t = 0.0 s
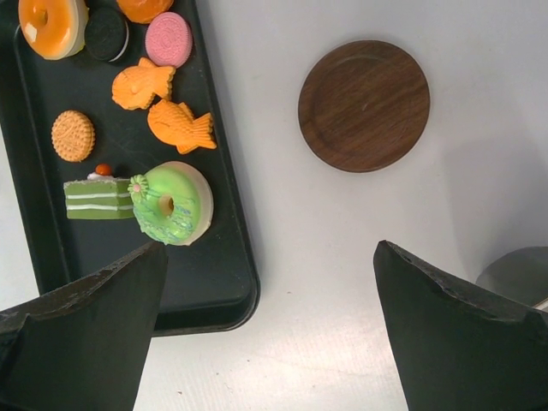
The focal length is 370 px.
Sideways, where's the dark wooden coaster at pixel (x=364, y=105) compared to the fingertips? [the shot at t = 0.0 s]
63 millimeters right, approximately.
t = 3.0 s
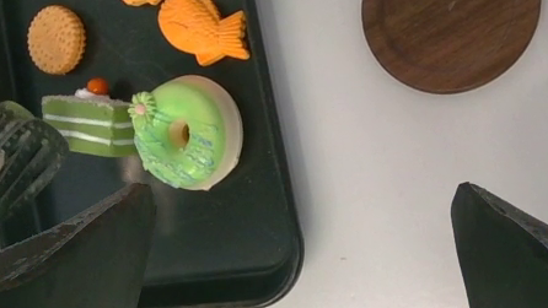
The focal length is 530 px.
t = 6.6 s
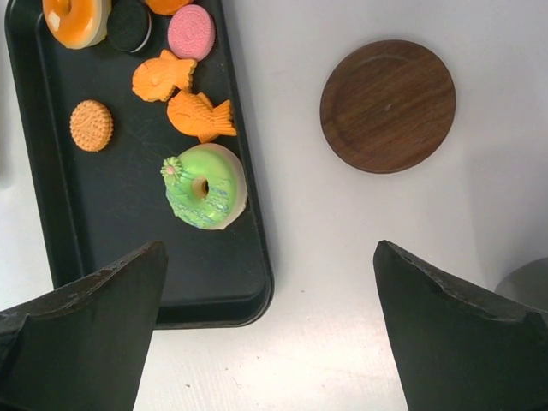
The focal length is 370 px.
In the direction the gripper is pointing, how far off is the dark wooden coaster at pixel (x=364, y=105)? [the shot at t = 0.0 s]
I'd say 130 millimeters.
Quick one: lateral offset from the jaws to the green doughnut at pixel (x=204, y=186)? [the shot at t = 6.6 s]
54 millimeters left, roughly.
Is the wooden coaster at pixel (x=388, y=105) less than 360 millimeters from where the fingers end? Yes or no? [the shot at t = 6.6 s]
yes
